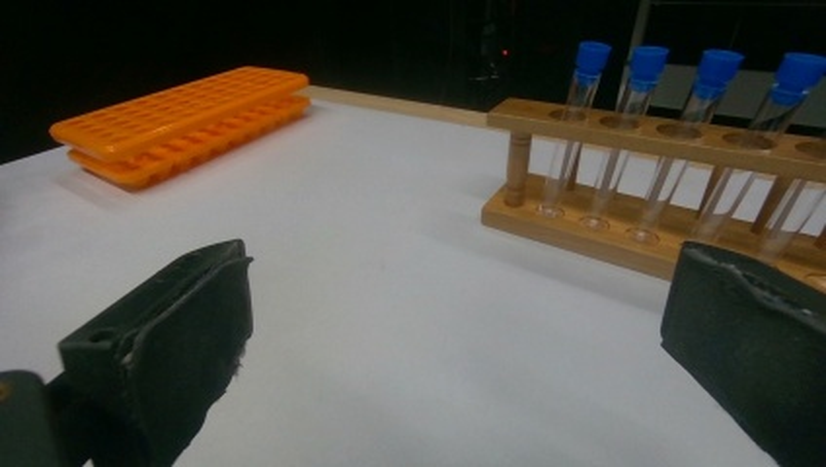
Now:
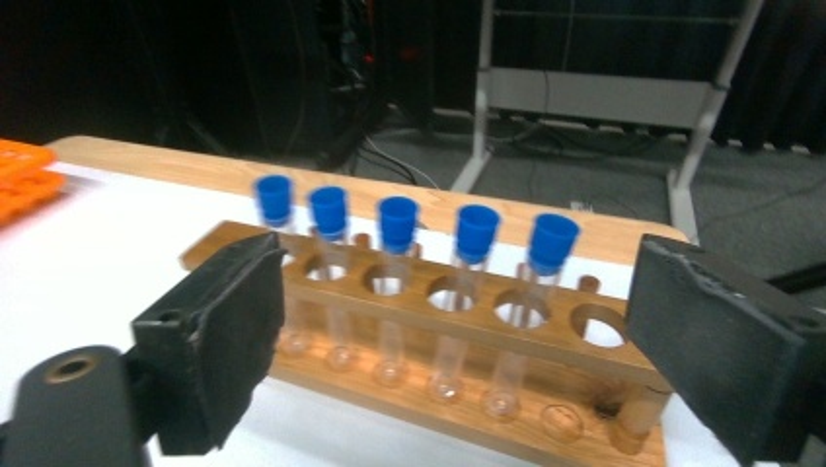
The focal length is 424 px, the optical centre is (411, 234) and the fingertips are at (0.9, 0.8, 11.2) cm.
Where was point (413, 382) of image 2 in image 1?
[665, 244]
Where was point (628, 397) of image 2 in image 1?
out of view
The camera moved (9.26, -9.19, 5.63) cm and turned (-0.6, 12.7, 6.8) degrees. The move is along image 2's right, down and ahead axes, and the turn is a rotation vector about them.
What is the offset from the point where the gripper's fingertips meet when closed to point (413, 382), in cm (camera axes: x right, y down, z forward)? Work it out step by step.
In image 1: (665, 244)
Lens distortion: small
Without the rotation = (665, 244) rotated by (0.6, -12.7, -6.8) degrees = (550, 217)
Shift in y = 217 − 382 = -165 px
Pixels from centre = 217 − 234 = -17 px
Depth = (focal length × move down − pixels from centre × move ahead) ÷ shift = (424 × (-9.19) − (-17) × 5.63) ÷ (-165) = (-3896.56 − (-95.71)) ÷ (-165) = -3800.85 ÷ (-165) = 23.0 cm
Right of the camera = (x − centre x) × depth ÷ focal length = (413 − 411) × 23.0 ÷ 424 = 0.1 cm
Down from the camera = (y − centre y) × depth ÷ focal length = (382 − 234) × 23.0 ÷ 424 = 8.0 cm
From the fingertips = (right, down, depth) − fingertips = (0.1, 8.0, 23.0) − (0.9, 0.8, 11.2) = (-0.8, 7.2, 11.8) cm
Would the fingertips close on that exact spot? no
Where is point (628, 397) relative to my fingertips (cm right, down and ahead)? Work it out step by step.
In image 1: out of view, so can't triangulate
Estimated depth ≈ 18.4 cm
Right of the camera ≈ 9.5 cm
Down from the camera ≈ 7.2 cm
From the fingertips = (right, down, depth) − fingertips = (9.5, 7.2, 18.4) − (0.9, 0.8, 11.2) = (8.6, 6.4, 7.2) cm
Would the fingertips close on that exact spot? no
